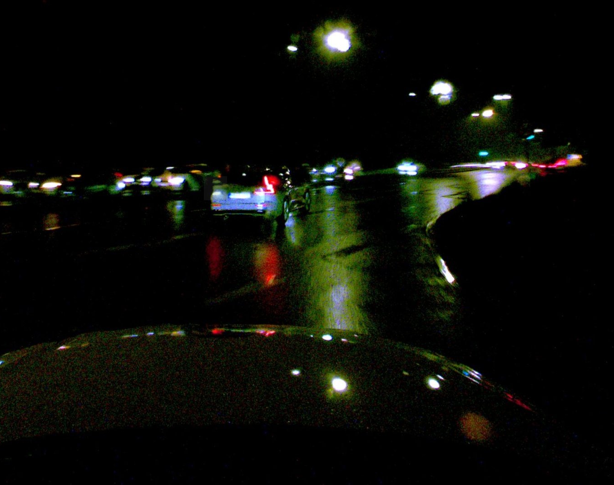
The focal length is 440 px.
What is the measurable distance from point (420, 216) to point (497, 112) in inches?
338

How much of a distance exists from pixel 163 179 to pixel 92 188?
4.66m

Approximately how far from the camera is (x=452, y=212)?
11.6 metres

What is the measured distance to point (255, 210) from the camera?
9.73m

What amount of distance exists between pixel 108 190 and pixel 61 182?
7.84 feet

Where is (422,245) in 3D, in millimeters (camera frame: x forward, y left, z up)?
(8630, -1994, -4)

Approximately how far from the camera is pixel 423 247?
849 cm

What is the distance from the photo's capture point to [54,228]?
9.40 meters

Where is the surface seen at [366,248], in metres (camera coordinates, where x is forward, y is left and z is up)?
(8.13, -0.97, -0.08)

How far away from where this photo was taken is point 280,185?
10.6 metres

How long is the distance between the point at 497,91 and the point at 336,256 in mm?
14332

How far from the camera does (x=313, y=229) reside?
9.95 metres

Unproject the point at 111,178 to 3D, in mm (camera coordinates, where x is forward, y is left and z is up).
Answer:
(18018, 8482, 2575)

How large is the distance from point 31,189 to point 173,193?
5862 mm

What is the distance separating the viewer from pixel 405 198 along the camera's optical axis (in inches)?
717

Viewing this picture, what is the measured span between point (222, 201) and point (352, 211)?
4701 mm

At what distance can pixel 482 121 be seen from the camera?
18.8 meters

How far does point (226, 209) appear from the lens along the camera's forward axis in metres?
9.86
